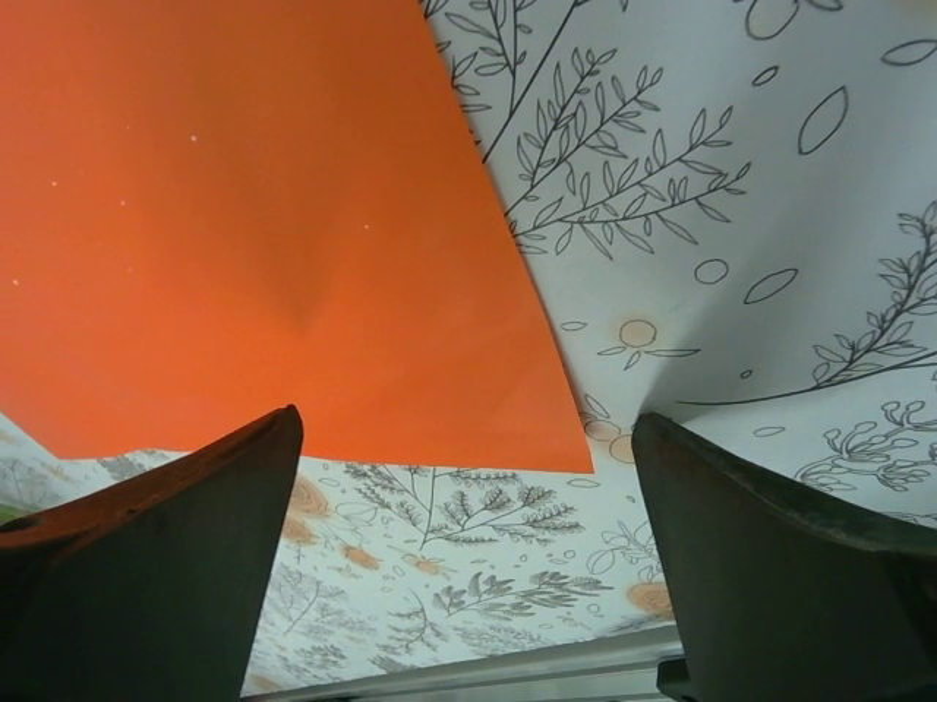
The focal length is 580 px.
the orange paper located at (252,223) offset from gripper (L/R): 0.052 metres left
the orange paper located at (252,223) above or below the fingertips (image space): above
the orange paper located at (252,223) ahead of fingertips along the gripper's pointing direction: 0.033 metres
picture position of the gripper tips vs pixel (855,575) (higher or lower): higher
